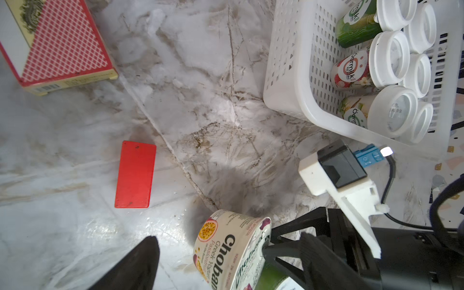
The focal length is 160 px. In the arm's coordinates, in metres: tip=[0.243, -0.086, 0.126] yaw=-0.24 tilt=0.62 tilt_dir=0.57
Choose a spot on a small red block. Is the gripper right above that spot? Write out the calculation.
Small red block: pixel (137, 153)
Going straight down, the gripper lands at: (188, 192)
Gap right in the image ~ -0.051 m
Gap up in the image ~ 0.047 m
Image right, in the arm's axes = (cos(yaw), sin(yaw)) = (cos(-0.24), sin(-0.24)) = (0.971, -0.238)
Image up, in the arm's axes = (-sin(yaw), cos(yaw)) = (0.238, 0.971)
Move = gap right * image right + gap up * image up = -0.051 * (0.971, -0.238) + 0.047 * (0.238, 0.971) = (-0.038, 0.058) m
Goal = tip + move = (0.243, -0.086) + (-0.038, 0.058) = (0.205, -0.028) m
Distance to move = sqrt((-0.038)**2 + 0.058**2) = 0.069 m
Lined up (within 0.02 m)? 0.069 >= 0.02, so no
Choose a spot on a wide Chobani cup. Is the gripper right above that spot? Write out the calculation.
Wide Chobani cup: pixel (232, 238)
Going straight down, the gripper lands at: (188, 192)
Gap right in the image ~ 0.029 m
Gap up in the image ~ -0.029 m
Image right, in the arm's axes = (cos(yaw), sin(yaw)) = (cos(-0.24), sin(-0.24)) = (0.971, -0.238)
Image up, in the arm's axes = (-sin(yaw), cos(yaw)) = (0.238, 0.971)
Move = gap right * image right + gap up * image up = 0.029 * (0.971, -0.238) + (-0.029) * (0.238, 0.971) = (0.021, -0.035) m
Goal = tip + move = (0.243, -0.086) + (0.021, -0.035) = (0.264, -0.121) m
Distance to move = sqrt(0.021**2 + (-0.035)**2) = 0.041 m
Lined up (within 0.02 m)? 0.041 >= 0.02, so no
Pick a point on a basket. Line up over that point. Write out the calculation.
Basket: pixel (305, 49)
Going straight down, the gripper lands at: (188, 192)
Gap right in the image ~ 0.070 m
Gap up in the image ~ 0.123 m
Image right, in the arm's axes = (cos(yaw), sin(yaw)) = (cos(-0.24), sin(-0.24)) = (0.971, -0.238)
Image up, in the arm's axes = (-sin(yaw), cos(yaw)) = (0.238, 0.971)
Move = gap right * image right + gap up * image up = 0.070 * (0.971, -0.238) + 0.123 * (0.238, 0.971) = (0.097, 0.103) m
Goal = tip + move = (0.243, -0.086) + (0.097, 0.103) = (0.340, 0.017) m
Distance to move = sqrt(0.097**2 + 0.103**2) = 0.141 m
Already lined up (within 0.02 m)? 0.141 >= 0.02, so no
